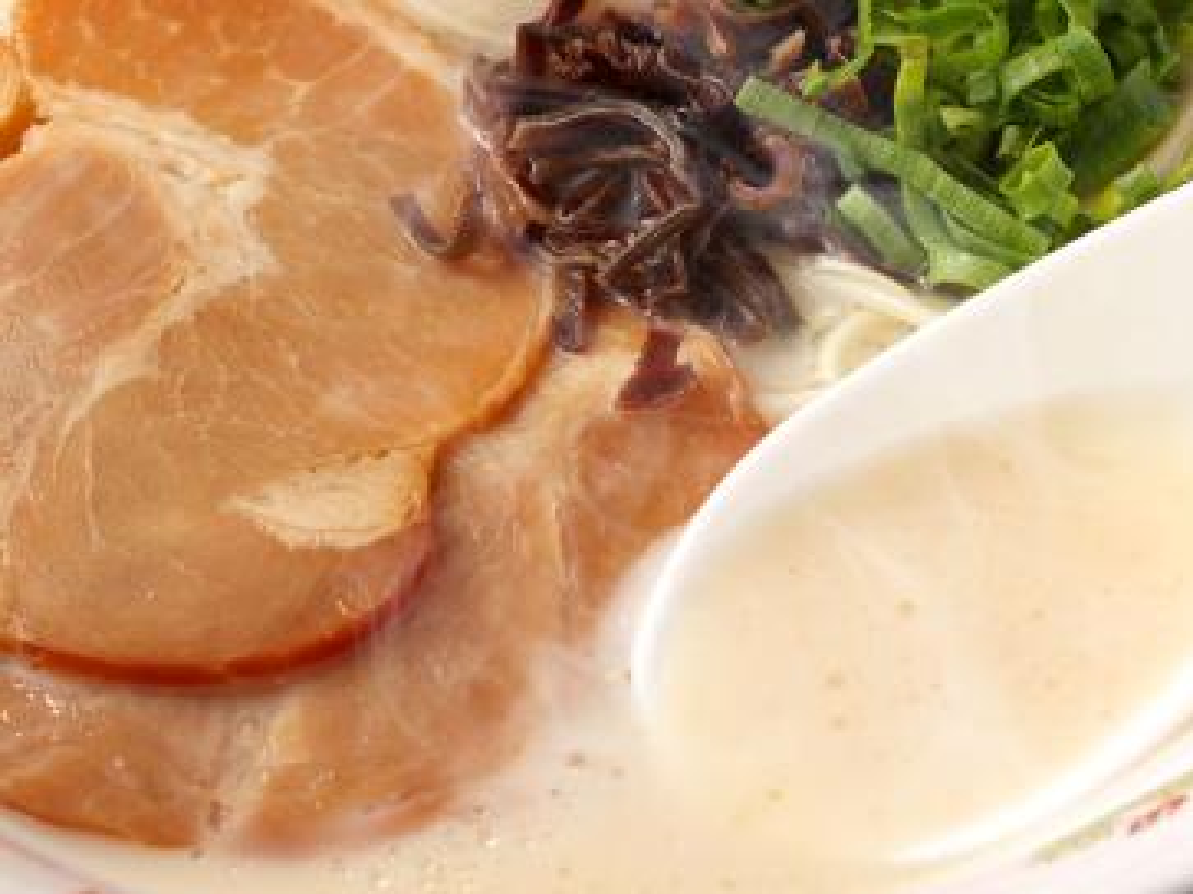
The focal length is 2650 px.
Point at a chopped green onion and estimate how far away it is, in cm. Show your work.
Pixel: (892, 162)
Endpoints: (744, 87), (1050, 244)
Span in pixels = √((1050 − 744)² + (244 − 87)²) = 344 px
Actual span ≈ 3.6 cm
Distance from the camera = focal length × actual span ÷ span in pixels = 2650 × 3.6 ÷ 344 = 27.7 cm
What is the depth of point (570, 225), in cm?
28.1
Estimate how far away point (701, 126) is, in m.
0.285
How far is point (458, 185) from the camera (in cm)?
28.4
